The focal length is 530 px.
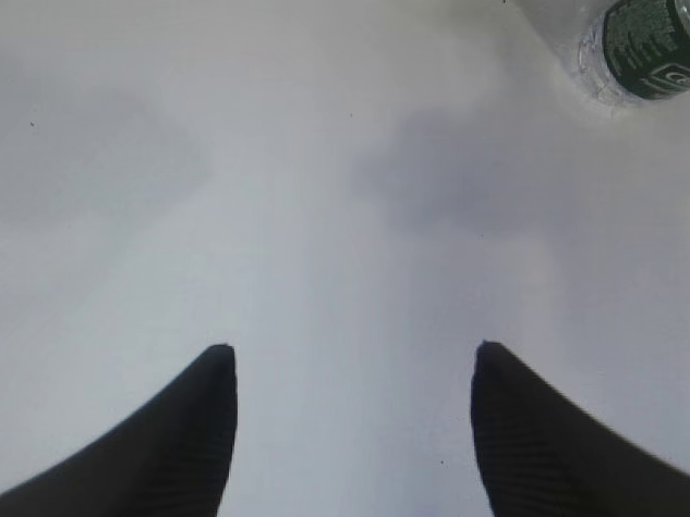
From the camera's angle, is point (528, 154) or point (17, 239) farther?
point (528, 154)

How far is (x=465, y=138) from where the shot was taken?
0.921ft

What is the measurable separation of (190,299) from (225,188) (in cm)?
5.9

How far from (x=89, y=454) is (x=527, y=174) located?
0.257 meters

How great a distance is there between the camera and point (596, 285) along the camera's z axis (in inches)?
11.50

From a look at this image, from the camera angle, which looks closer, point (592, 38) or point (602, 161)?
point (592, 38)

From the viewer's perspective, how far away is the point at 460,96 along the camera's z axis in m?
0.279

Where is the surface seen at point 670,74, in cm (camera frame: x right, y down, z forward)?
(14.2, -8.0, 23.3)

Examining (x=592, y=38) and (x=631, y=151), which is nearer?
(x=592, y=38)

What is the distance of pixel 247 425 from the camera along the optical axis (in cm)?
27.6

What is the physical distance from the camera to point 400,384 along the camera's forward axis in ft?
0.931

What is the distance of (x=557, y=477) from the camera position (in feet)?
0.255

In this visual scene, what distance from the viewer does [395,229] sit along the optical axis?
27.9cm

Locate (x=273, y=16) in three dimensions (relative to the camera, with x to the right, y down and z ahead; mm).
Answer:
(-36, -122, 268)

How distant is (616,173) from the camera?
29.0 cm

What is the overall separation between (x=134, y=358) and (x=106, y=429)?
37 mm

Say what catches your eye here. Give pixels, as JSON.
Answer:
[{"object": "water bottle", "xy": [644, 41]}]

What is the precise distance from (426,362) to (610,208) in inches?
5.11
